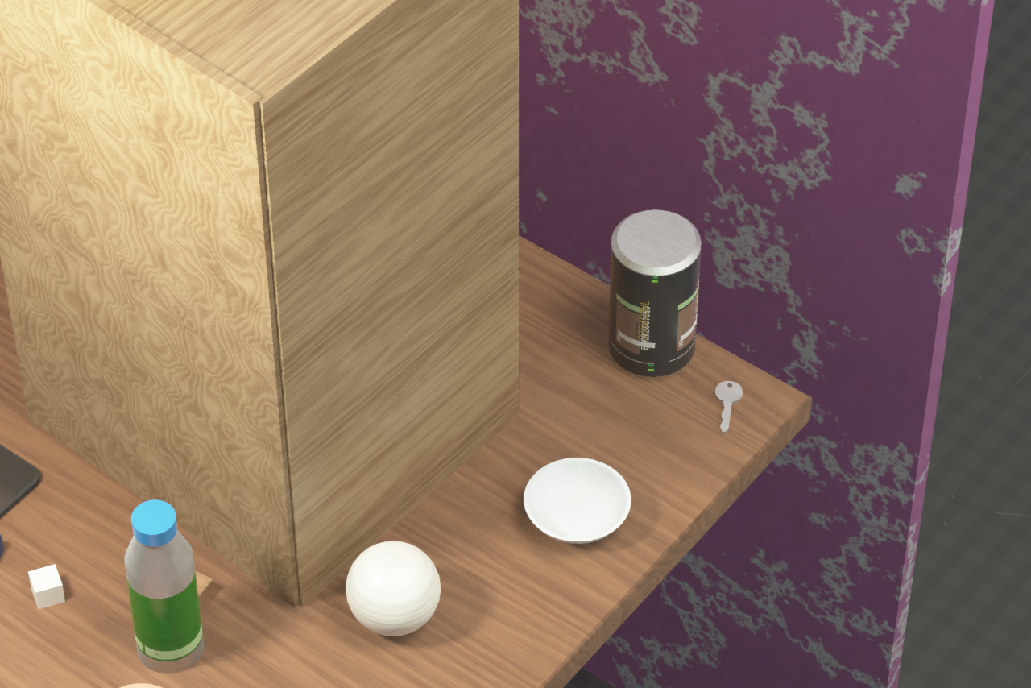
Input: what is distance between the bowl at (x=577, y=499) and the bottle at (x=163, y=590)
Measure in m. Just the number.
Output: 0.3
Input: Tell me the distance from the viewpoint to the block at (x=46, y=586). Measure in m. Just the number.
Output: 2.4
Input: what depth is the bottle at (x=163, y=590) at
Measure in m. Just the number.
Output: 2.3
